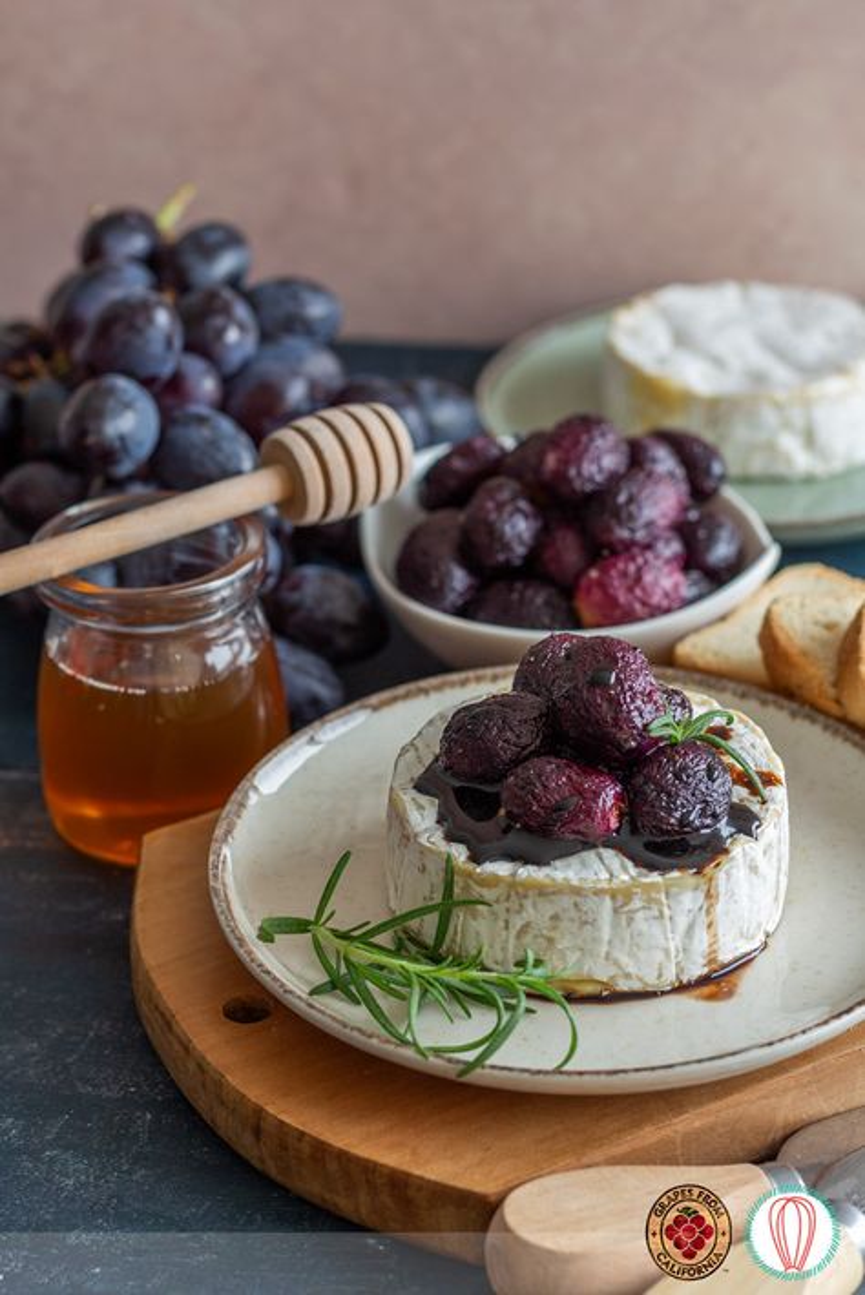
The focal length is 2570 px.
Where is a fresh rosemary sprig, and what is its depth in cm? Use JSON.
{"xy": [418, 973], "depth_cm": 63.6}
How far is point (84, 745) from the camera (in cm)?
73.4
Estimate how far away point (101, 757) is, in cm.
73.3
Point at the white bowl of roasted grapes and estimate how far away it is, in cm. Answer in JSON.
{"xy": [566, 542], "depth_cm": 78.4}
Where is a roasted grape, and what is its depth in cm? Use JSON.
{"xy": [564, 799], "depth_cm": 63.5}
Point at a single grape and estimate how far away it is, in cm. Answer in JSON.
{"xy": [283, 385], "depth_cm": 86.0}
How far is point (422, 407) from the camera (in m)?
0.919
